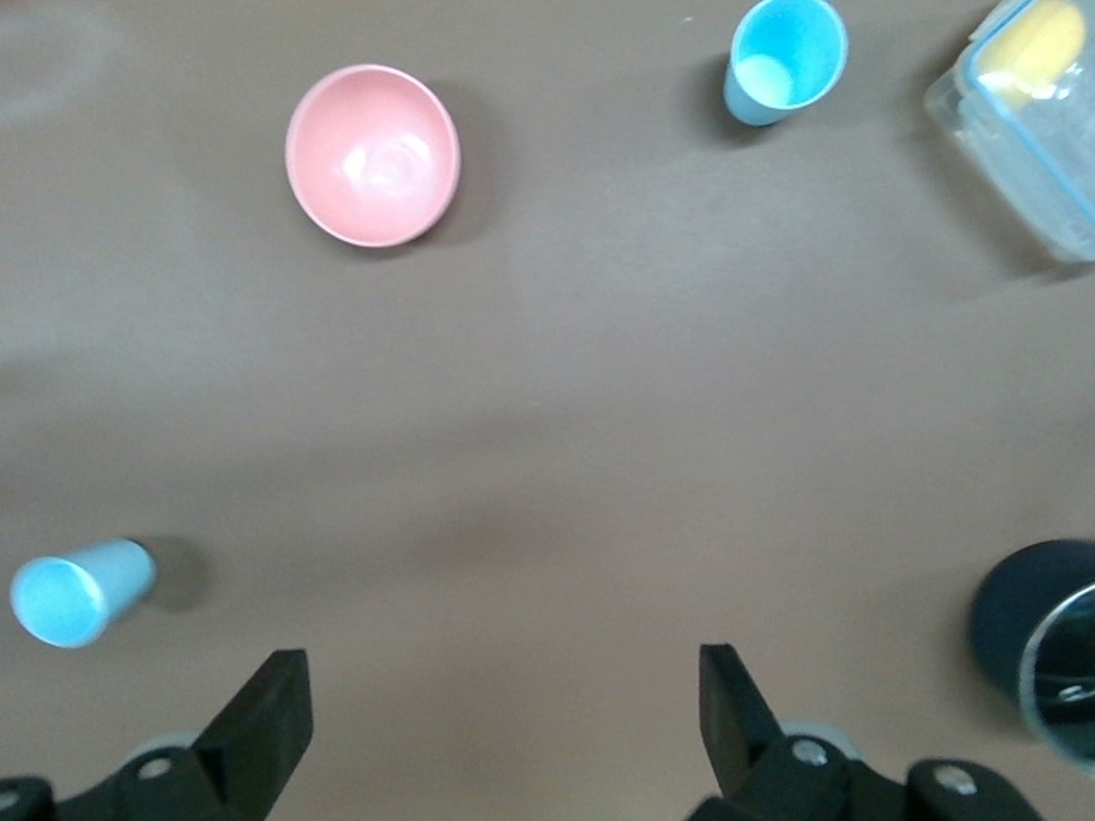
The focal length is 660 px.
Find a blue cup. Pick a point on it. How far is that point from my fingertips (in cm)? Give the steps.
Where the fingertips would meet: pixel (507, 654), depth ≈ 16.4 cm
Blue cup: pixel (65, 597), depth ≈ 54.1 cm
Ahead = object depth - fingertip depth = 54.1 - 16.4 = 37.7 cm
Right of the fingertips ≈ -39.0 cm
Down from the fingertips ≈ 9.3 cm
Straight-line distance = √(ahead² + right² + down²) = √(37.7² + (-39.0)² + 9.3²) = 55.0 cm
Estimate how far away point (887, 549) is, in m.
0.58
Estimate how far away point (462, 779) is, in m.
0.64
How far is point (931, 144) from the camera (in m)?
0.53
